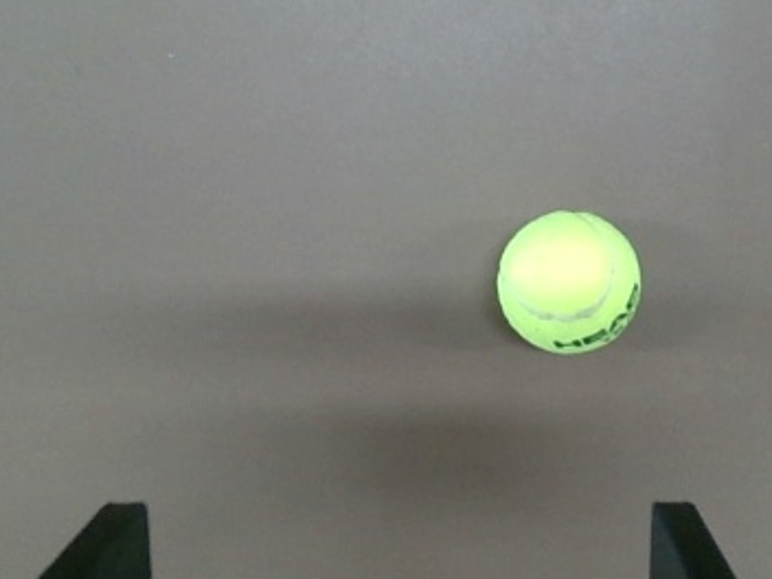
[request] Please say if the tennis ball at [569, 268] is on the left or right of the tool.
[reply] Right
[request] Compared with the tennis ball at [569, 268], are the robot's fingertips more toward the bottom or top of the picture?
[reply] Bottom
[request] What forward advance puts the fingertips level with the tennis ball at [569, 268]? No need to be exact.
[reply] 22 cm
